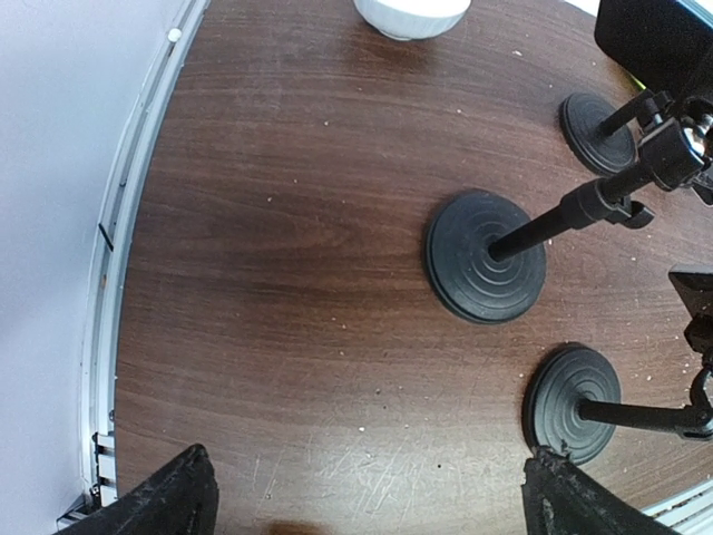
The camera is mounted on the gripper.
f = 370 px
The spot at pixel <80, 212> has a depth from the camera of 27.1 centimeters.
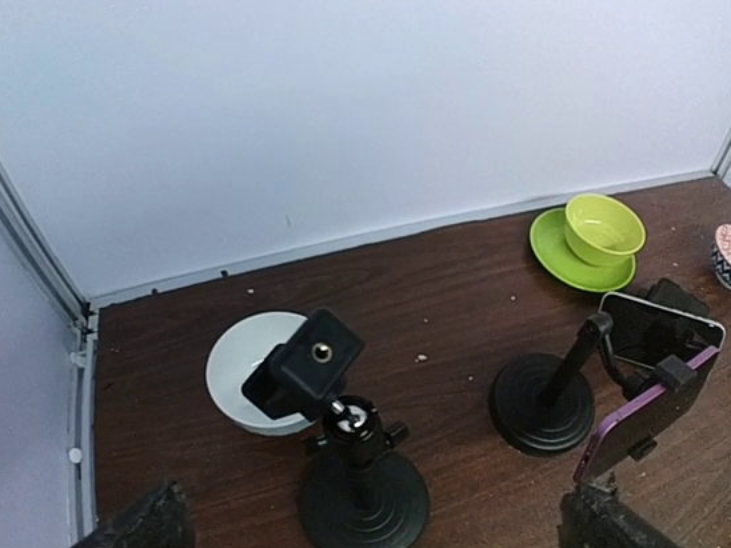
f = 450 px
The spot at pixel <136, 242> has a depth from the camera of 49.4 centimeters.
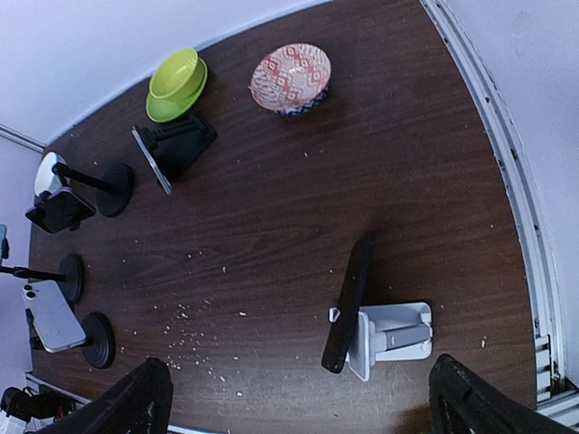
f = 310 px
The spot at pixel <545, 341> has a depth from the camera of 26.6 centimeters.
